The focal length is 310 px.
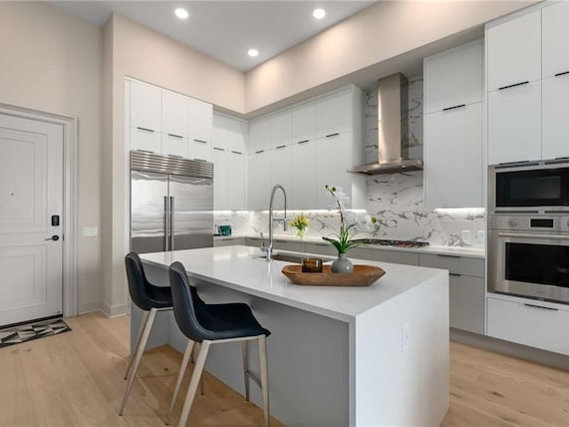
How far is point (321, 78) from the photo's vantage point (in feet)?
12.9

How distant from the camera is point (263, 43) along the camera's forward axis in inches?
167

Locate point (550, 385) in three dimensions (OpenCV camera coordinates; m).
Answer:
(1.90, 1.22, 2.13)

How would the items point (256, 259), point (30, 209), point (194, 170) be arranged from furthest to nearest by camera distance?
point (194, 170)
point (30, 209)
point (256, 259)

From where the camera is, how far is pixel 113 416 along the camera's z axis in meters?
1.87

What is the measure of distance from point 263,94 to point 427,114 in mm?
2522

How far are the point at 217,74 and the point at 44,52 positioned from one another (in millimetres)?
2082

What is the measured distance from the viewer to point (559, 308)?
2316 mm

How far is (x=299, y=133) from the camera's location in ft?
15.1

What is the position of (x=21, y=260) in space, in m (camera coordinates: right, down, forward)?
(-2.88, 0.52, 3.47)

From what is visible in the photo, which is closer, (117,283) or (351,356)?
(351,356)

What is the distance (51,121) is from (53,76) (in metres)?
0.51

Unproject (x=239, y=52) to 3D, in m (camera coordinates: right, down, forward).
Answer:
(-0.64, -2.33, 4.48)

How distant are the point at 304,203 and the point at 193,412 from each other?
3110mm

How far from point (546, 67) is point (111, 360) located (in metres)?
4.25

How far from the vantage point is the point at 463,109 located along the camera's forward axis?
2.99 meters

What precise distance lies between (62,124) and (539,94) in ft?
15.9

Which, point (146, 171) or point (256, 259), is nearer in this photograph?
point (256, 259)

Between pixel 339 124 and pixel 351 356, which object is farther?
pixel 339 124

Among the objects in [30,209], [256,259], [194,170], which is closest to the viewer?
[256,259]

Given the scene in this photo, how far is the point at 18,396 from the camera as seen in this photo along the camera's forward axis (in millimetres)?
2102

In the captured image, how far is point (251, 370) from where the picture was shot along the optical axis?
6.52ft

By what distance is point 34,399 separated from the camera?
6.76 ft
